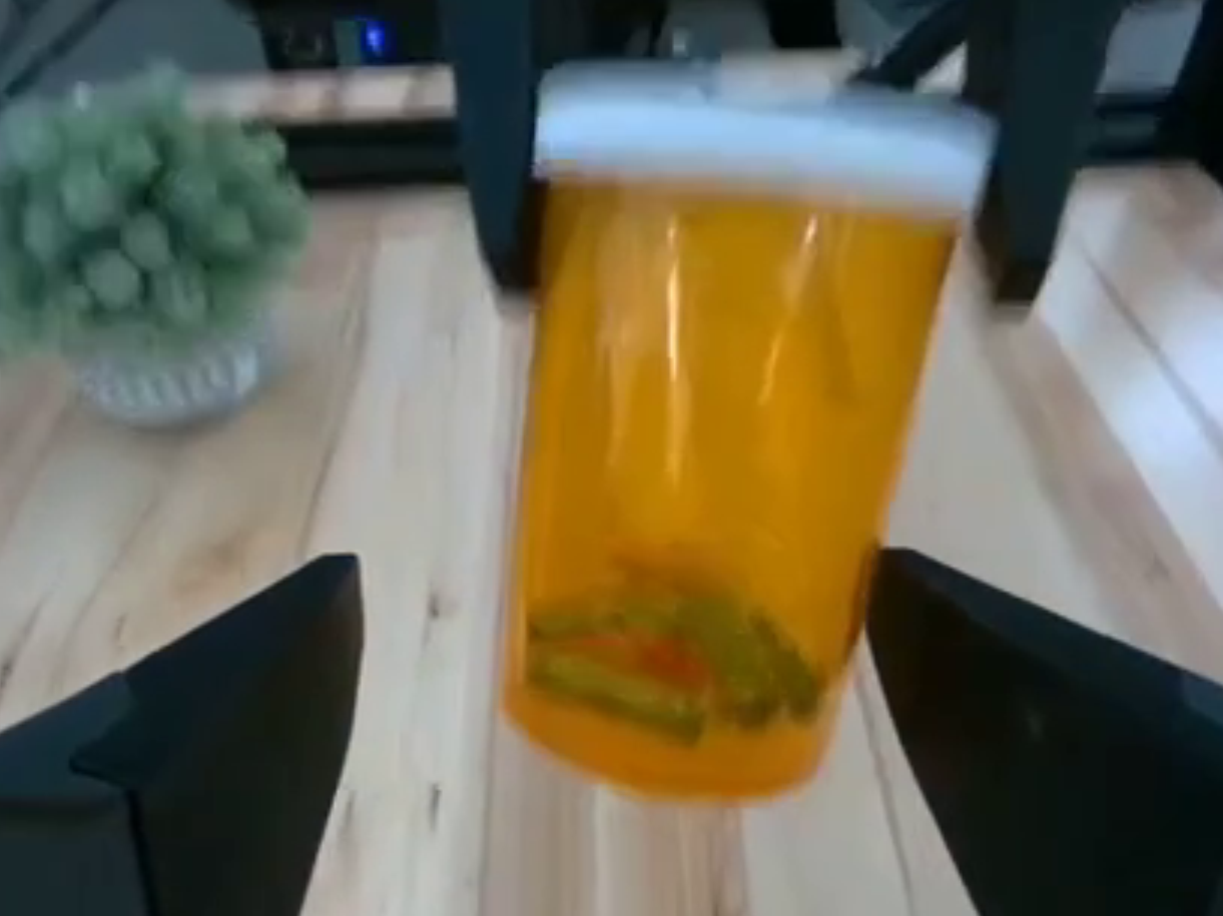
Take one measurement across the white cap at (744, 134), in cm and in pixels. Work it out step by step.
Physical size: about 4.1 cm
Edge pixels: (538, 114), (986, 158)
Apparent size = sqrt((986 - 538)^2 + (158 - 114)^2) = 450 px
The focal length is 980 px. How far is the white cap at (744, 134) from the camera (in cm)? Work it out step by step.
Distance from the camera = focal length * physical size / apparent size = 980 * 4.1 / 450 = 8.9 cm
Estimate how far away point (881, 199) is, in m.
0.085
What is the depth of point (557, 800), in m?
0.304
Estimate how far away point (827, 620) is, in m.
0.098
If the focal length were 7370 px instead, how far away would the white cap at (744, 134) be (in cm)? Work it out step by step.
Distance from the camera = focal length * physical size / apparent size = 7370 * 4.1 / 450 = 67.1 cm
